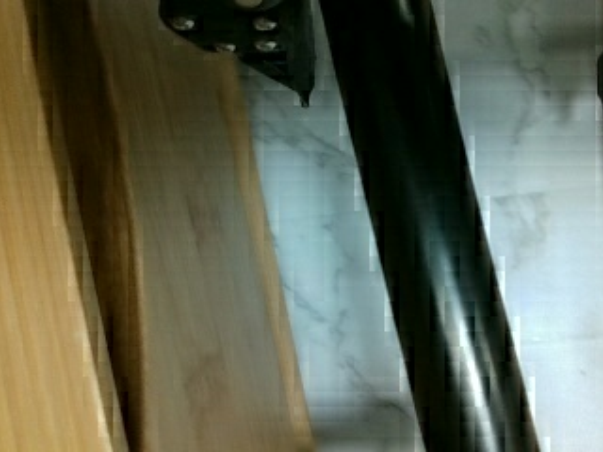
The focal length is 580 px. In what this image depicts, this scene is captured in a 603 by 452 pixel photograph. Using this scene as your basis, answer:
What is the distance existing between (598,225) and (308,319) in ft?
0.336

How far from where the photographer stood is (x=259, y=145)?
0.205 m

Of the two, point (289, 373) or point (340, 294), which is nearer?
point (289, 373)

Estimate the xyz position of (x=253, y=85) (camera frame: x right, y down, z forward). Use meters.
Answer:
(-0.017, -0.049, 0.205)

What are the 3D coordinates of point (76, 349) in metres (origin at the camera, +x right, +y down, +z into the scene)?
(-0.028, 0.016, 0.076)

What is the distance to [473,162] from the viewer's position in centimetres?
19.4

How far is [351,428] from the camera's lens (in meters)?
0.200

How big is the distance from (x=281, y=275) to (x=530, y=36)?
117 millimetres

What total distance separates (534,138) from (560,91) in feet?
0.059

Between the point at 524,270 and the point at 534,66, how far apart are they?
0.225ft

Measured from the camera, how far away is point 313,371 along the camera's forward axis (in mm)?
202

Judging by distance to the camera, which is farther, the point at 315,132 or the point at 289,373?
the point at 315,132

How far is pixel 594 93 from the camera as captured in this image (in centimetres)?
18.8

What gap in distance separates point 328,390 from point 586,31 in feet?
0.491

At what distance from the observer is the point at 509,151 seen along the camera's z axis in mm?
192

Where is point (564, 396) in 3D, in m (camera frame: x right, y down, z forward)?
(0.087, 0.057, 0.189)

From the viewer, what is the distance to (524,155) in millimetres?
191

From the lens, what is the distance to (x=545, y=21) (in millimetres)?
190

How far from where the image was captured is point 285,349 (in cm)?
18.3

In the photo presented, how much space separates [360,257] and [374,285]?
0.011 meters
